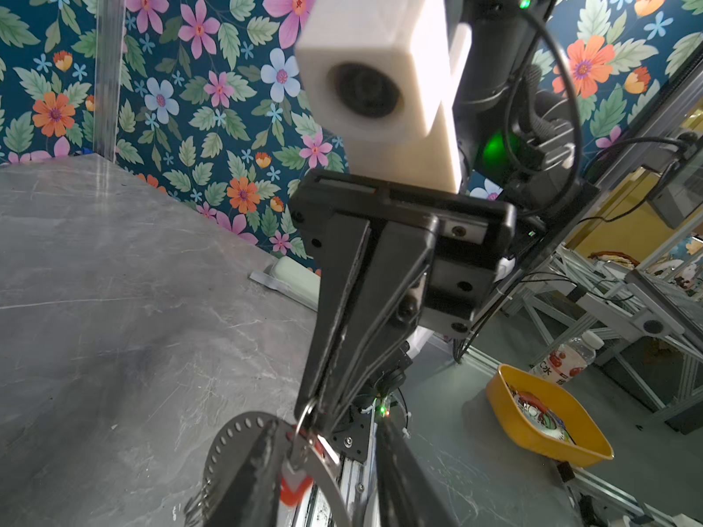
Estimate how far from the lens the spot at (290,366) is. [millimetres] about 494 mm
How far is the spot at (2,236) to the spot at (85,463) in millimetres? about 366 mm
How far does the camera sit from the spot at (535,496) in millimetres? about 545 mm
